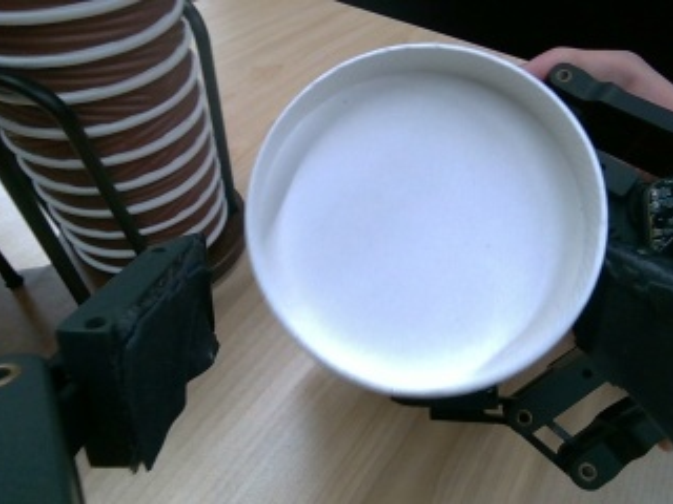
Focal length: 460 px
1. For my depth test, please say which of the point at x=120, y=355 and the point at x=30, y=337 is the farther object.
the point at x=30, y=337
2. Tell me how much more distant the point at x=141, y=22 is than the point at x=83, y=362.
approximately 9.7 centimetres
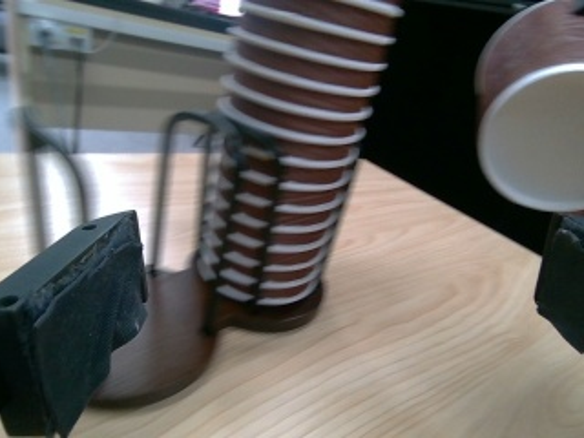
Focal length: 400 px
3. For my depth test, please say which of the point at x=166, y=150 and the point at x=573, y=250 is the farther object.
the point at x=166, y=150
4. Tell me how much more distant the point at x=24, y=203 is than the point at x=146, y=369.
approximately 13.2 centimetres
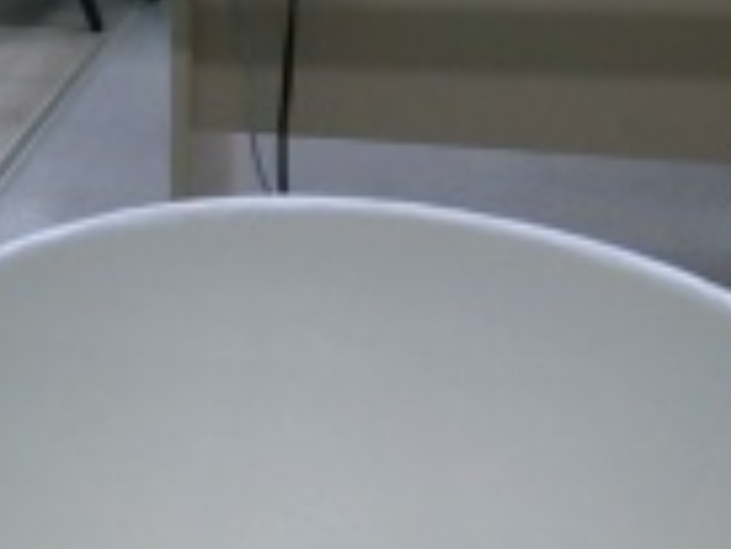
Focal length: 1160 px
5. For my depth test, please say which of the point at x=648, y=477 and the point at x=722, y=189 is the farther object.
the point at x=722, y=189
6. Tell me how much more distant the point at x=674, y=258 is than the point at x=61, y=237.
approximately 194.8 centimetres
